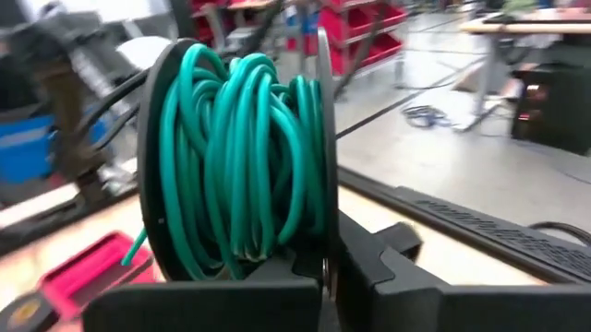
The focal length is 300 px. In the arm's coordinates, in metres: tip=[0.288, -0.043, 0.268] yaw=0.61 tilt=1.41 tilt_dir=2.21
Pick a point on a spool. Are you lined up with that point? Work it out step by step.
Spool: at (164, 253)
Spot straight below the gripper: (325, 218)
Gap right in the image ≈ -0.046 m
Gap up in the image ≈ -0.024 m
Image right, in the arm's axes = (cos(yaw), sin(yaw)) = (cos(0.61), sin(0.61)) = (0.820, 0.573)
Image up, in the arm's axes = (-sin(yaw), cos(yaw)) = (-0.573, 0.820)
Move = gap right × image right + gap up × image up = -0.046 × (0.820, 0.573) + (-0.024) × (-0.573, 0.820) = (-0.024, -0.046) m
Target = tip + move = (0.288, -0.043) + (-0.024, -0.046) = (0.264, -0.089) m
Distance to move = √((-0.024)² + (-0.046)²) = 0.052 m
Lined up (within 0.02 m)? 0.052 ≥ 0.02, so no
